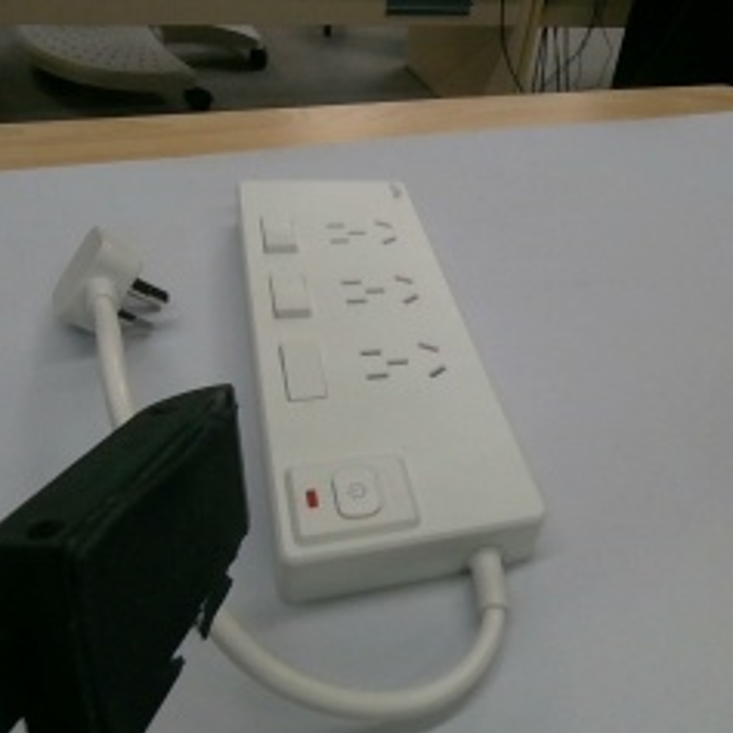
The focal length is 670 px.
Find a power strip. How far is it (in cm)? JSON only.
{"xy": [400, 480], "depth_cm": 21.7}
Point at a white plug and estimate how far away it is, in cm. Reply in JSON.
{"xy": [103, 270], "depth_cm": 25.1}
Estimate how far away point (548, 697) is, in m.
0.202
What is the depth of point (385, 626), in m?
0.209
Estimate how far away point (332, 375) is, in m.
0.248
